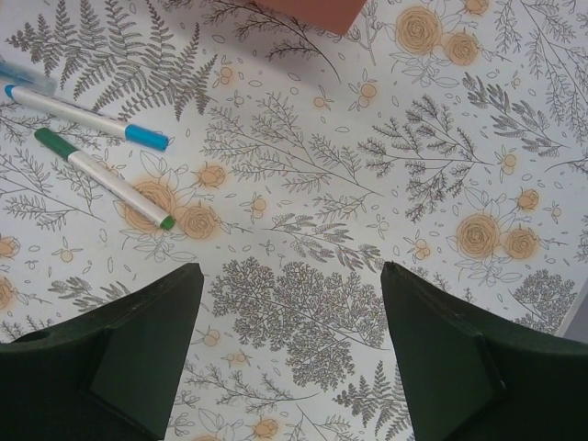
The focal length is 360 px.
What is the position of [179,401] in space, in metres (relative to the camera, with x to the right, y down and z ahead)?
(-0.097, 0.150, 0.303)

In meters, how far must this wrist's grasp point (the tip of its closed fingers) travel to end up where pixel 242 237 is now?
0.155

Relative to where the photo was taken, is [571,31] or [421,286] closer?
[421,286]

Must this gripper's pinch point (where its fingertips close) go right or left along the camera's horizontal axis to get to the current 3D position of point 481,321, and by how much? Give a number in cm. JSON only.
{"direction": "right", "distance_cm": 4.6}

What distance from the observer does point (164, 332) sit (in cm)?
10.8

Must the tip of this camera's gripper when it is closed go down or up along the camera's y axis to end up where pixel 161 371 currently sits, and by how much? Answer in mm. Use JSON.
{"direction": "down", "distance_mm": 24}

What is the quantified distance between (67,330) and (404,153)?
0.280 meters

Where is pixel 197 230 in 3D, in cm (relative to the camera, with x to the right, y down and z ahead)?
(-8.0, 0.5, 29.5)

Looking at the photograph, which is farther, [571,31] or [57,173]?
[571,31]

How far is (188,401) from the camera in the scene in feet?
0.997

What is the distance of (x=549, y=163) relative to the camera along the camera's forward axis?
0.315 m

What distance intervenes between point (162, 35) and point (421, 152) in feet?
0.758

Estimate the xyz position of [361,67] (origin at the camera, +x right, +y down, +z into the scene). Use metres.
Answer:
(0.056, -0.130, 0.297)

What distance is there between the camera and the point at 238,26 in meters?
0.287

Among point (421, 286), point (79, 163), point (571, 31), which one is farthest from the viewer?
point (571, 31)

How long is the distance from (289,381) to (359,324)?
7.8 cm

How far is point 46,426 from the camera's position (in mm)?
62

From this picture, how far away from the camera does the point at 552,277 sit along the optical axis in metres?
0.322

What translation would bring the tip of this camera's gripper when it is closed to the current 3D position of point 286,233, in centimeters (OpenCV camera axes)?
(-0.5, -1.1, 15.2)

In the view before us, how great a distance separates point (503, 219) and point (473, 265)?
0.049 m

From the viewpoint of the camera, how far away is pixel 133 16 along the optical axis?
0.281 metres

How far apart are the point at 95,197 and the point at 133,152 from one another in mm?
48

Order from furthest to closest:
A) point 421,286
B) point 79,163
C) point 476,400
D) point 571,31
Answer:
point 571,31 → point 79,163 → point 421,286 → point 476,400

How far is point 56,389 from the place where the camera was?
60 millimetres

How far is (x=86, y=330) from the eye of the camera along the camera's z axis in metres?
0.079
